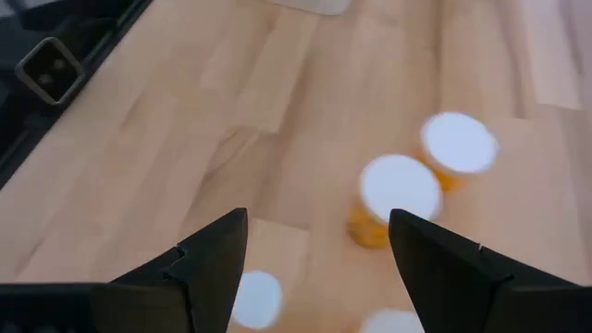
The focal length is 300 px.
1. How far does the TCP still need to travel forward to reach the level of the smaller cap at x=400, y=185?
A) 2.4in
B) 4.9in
A) 2.4in
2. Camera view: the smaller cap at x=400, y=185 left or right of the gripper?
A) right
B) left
A) right
